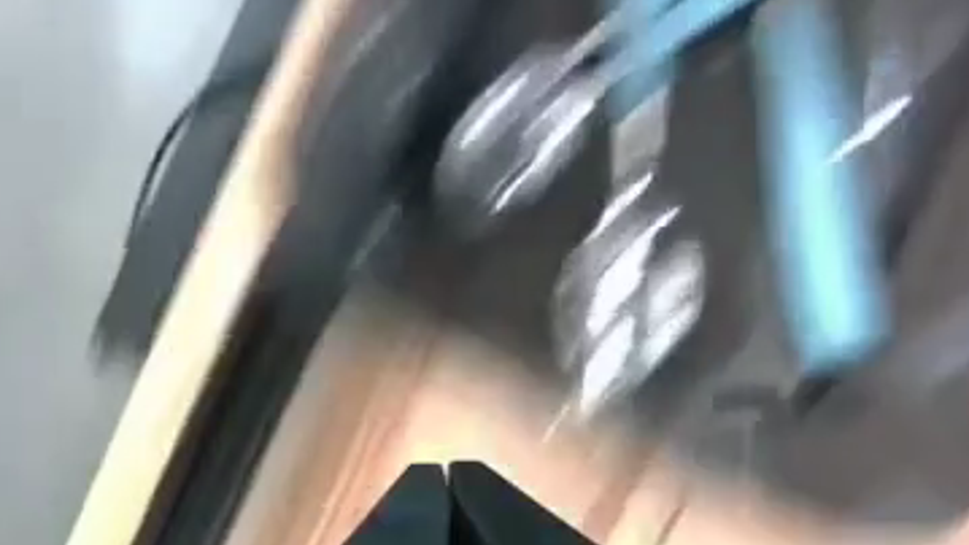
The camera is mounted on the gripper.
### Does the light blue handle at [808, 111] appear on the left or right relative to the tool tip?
Right

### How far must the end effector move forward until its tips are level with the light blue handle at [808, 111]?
Around 11.2 centimeters

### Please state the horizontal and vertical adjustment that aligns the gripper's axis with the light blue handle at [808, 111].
Right: 9.0 centimeters, then up: 3.9 centimeters

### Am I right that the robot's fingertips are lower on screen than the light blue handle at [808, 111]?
Yes

